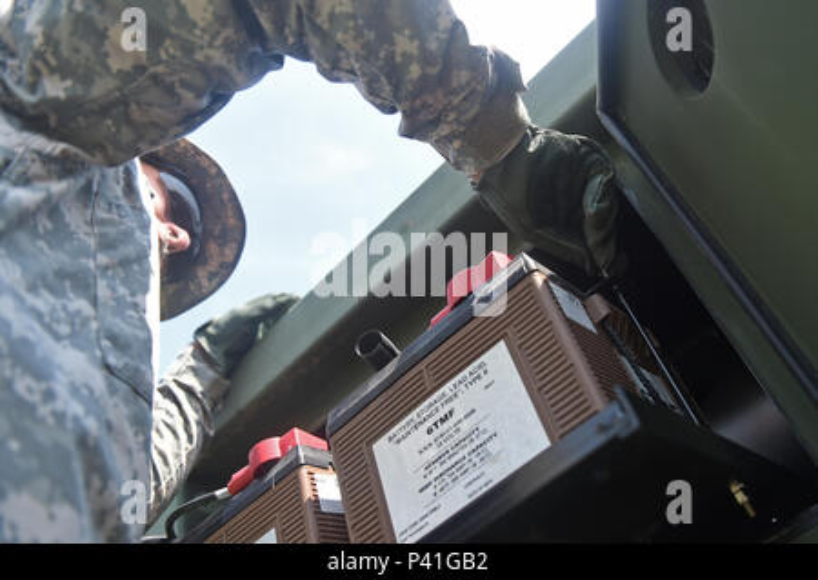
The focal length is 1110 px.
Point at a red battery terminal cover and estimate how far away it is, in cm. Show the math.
Pixel: (271, 455)
Edge pixels: (228, 484), (313, 435)
Size in the image = sqrt((313 - 228)^2 + (484 - 435)^2) = 98 px
Actual size: about 11.6 cm
Depth = focal length * actual size / size in the image = 1110 * 11.6 / 98 = 131.4 cm
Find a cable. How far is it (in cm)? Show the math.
Pixel: (191, 508)
Edge pixels: (166, 528), (226, 488)
Size in the image = sqrt((226 - 166)^2 + (528 - 488)^2) = 72 px
Actual size: about 9.1 cm
Depth = focal length * actual size / size in the image = 1110 * 9.1 / 72 = 140.3 cm
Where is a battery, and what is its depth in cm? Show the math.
Pixel: (480, 399)
Edge pixels: (342, 493), (615, 308)
Size in the image = sqrt((615 - 342)^2 + (493 - 308)^2) = 330 px
Actual size: about 30.7 cm
Depth = focal length * actual size / size in the image = 1110 * 30.7 / 330 = 103.3 cm
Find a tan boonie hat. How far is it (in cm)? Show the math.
Pixel: (200, 222)
Edge pixels: (195, 146), (200, 300)
Size in the image = sqrt((200 - 195)^2 + (300 - 146)^2) = 154 px
Actual size: about 26.2 cm
Depth = focal length * actual size / size in the image = 1110 * 26.2 / 154 = 188.8 cm
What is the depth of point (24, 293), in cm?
102.6
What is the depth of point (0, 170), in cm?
105.7
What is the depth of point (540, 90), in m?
1.465
